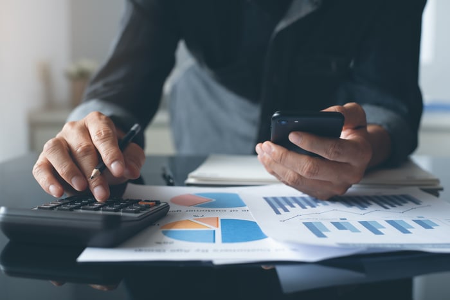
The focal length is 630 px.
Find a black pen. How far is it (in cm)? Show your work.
Location: (121, 146)
Edge pixels: (90, 178), (139, 125)
Span in the image = √((139 - 90)² + (178 - 125)²) = 72 px
Physical span ≈ 7.5 cm
Depth = focal length × physical span / span in the image = 630 × 7.5 / 72 = 65.6 cm
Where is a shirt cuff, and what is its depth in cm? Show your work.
Location: (110, 113)
Edge pixels: (78, 105), (143, 130)
Span in the image = √((143 - 78)² + (130 - 105)²) = 70 px
Physical span ≈ 8.9 cm
Depth = focal length × physical span / span in the image = 630 × 8.9 / 70 = 80.1 cm
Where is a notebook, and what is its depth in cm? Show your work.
Location: (258, 173)
Edge pixels: (189, 173), (438, 179)
Span in the image = √((438 - 189)² + (179 - 173)²) = 249 px
Physical span ≈ 29.4 cm
Depth = focal length × physical span / span in the image = 630 × 29.4 / 249 = 74.4 cm
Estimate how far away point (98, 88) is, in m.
0.884
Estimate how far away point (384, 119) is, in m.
0.800
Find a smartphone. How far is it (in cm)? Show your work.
Location: (304, 125)
Edge pixels: (270, 130), (343, 122)
Span in the image = √((343 - 270)² + (130 - 122)²) = 73 px
Physical span ≈ 6.8 cm
Depth = focal length × physical span / span in the image = 630 × 6.8 / 73 = 58.7 cm
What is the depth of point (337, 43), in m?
0.981
